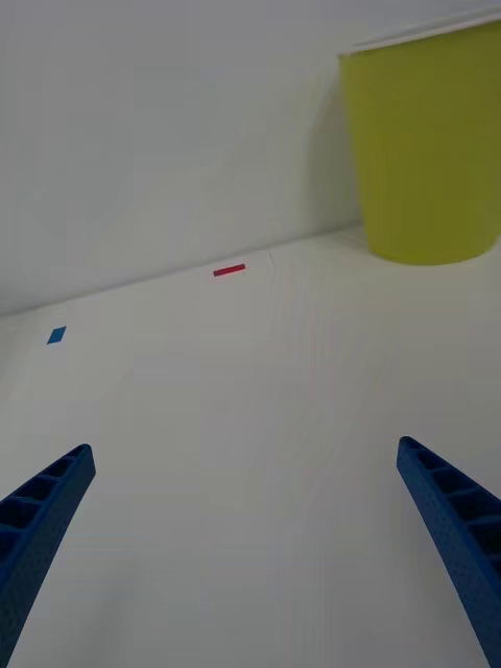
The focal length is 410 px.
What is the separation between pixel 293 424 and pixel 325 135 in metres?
0.406

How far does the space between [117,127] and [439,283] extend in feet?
1.378

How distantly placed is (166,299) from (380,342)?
0.289 meters

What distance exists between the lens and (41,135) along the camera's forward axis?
1.616ft

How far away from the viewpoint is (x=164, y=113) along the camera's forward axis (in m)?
0.497

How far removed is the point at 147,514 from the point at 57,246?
1.409 feet

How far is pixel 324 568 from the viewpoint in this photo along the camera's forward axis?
9.06 inches

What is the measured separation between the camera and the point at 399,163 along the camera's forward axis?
409mm

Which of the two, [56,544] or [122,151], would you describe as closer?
[56,544]

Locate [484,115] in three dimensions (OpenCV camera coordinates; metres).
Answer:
(0.215, -0.201, 0.370)

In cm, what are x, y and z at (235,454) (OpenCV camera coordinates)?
(-1.0, 8.9, 30.9)

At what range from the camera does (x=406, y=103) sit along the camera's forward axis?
372mm

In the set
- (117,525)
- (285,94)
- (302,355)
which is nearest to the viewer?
(117,525)

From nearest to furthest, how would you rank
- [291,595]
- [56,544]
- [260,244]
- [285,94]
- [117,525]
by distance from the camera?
[56,544]
[291,595]
[117,525]
[285,94]
[260,244]

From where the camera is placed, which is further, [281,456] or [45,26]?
[45,26]

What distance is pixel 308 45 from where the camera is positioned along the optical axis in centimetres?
48.4

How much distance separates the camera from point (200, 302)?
52.1 centimetres

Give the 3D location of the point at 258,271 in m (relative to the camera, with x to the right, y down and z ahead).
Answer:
(0.013, -0.088, 0.560)

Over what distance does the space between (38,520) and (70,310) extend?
0.516 meters

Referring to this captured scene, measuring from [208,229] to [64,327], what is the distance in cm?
23.9

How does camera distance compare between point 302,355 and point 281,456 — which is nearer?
point 281,456

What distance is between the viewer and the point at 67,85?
0.470m

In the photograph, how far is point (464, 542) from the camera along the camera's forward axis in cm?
10.0
